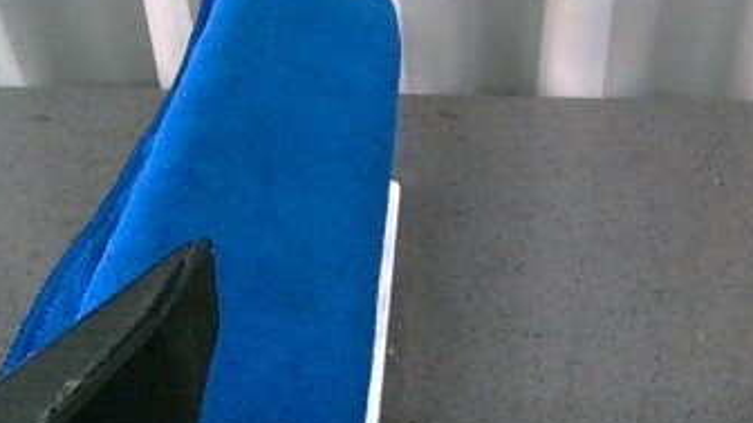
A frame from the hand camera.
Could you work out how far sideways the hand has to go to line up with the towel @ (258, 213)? Estimate: 9.0 centimetres to the left.
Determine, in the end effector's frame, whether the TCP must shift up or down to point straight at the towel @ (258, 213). You'd move down.
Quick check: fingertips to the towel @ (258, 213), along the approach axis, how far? Estimated 16.9 centimetres.
